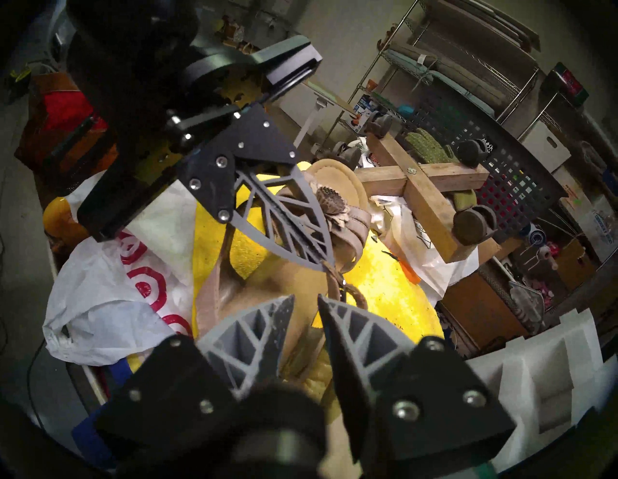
Find the depth of the yellow cloth @ (384, 294).
Options: 27.4 centimeters | 57.9 centimeters
Answer:
27.4 centimeters
Say the depth of the surface at (503, 36).
Options: 123.2 centimeters | 25.8 centimeters | 56.4 centimeters
Answer:
123.2 centimeters
Does the surface at (392, 352) lie farther from the camera than the surface at (362, 72)?
Options: No | Yes
Answer:
No
